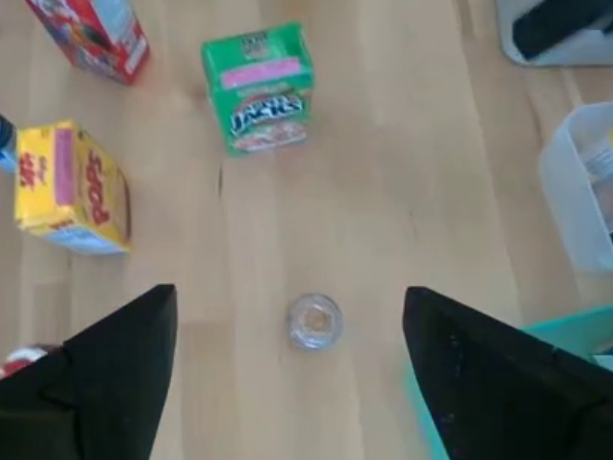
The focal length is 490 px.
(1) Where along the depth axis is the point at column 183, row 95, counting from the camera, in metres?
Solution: The depth is 0.456 metres.
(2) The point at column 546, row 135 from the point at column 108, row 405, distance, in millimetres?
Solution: The distance is about 472 millimetres.
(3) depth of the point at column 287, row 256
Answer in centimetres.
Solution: Around 42.1 centimetres.
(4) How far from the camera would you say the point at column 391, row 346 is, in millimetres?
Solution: It's about 406 millimetres away.
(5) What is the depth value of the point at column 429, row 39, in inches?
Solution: The camera is 18.9 inches from the point at column 429, row 39.
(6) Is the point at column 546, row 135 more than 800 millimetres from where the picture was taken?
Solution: no
